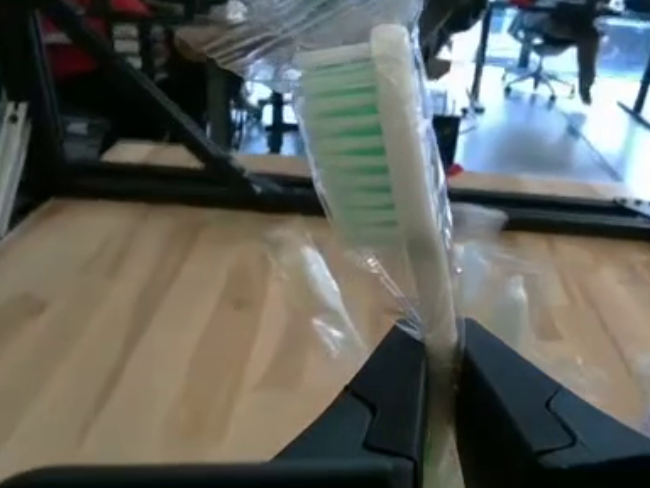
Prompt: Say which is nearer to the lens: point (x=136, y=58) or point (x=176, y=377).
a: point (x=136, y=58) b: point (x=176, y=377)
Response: b: point (x=176, y=377)

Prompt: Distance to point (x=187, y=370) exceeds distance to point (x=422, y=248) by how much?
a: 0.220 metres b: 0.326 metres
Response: b: 0.326 metres

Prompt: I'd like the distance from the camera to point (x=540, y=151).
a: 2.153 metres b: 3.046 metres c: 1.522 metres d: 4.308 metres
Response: b: 3.046 metres

